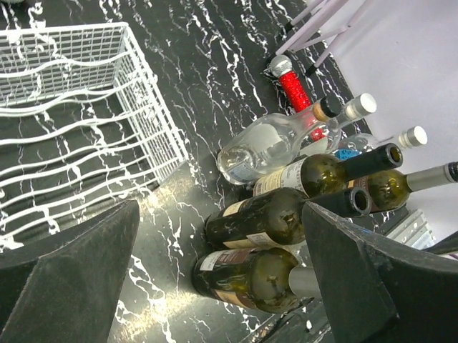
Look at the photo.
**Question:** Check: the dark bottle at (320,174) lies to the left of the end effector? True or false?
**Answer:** False

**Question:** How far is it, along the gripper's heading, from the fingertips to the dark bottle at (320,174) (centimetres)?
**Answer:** About 16.0 centimetres, forward only.

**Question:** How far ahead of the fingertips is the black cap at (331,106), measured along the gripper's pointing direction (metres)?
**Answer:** About 0.203 metres, forward only.

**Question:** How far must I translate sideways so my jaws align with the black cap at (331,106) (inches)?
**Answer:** It comes to 5.3 inches to the right.

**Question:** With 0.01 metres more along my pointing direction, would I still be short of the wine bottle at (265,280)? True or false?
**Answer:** True

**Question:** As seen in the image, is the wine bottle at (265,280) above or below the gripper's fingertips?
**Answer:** The wine bottle at (265,280) appears below the gripper's fingertips in the image.

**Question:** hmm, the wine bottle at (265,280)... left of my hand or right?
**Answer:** That's right.

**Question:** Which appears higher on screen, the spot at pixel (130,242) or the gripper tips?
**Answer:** In the picture, the gripper tips appear higher than the spot at pixel (130,242).

